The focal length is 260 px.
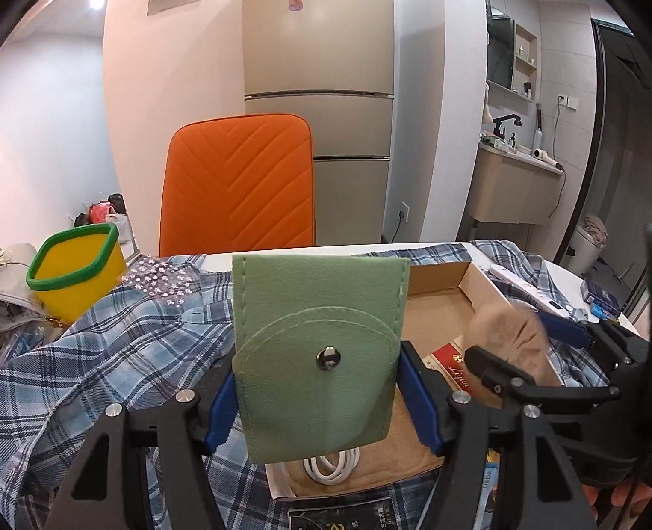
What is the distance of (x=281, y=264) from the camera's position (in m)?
0.092

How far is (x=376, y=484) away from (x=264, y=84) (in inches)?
37.53

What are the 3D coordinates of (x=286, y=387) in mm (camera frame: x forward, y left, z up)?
(92, 15, -47)

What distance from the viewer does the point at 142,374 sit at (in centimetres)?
15.5

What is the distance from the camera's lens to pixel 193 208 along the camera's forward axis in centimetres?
51.5

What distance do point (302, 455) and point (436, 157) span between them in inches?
46.42

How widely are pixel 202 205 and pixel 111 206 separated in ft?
7.373

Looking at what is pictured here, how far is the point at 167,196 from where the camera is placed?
507 mm

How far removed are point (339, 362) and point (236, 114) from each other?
55.20 inches

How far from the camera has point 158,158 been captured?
1.179 meters

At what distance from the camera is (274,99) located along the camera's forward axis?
0.732 m

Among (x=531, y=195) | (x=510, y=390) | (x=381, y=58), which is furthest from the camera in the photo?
(x=531, y=195)

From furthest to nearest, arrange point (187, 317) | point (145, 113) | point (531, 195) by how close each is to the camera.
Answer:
point (531, 195) → point (145, 113) → point (187, 317)

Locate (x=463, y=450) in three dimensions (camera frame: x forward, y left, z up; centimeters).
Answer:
(4.8, -3.6, -4.7)

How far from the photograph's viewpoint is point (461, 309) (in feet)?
0.873

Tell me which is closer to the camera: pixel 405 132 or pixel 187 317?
pixel 187 317

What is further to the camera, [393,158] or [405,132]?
[393,158]

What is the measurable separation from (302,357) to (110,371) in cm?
17.2

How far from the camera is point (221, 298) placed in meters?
0.270

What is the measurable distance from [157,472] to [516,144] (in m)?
2.168

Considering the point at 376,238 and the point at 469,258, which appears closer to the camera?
the point at 469,258

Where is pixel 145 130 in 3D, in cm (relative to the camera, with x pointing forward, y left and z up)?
(106.0, 99.2, 76.4)

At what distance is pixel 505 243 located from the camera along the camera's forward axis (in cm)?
37.5
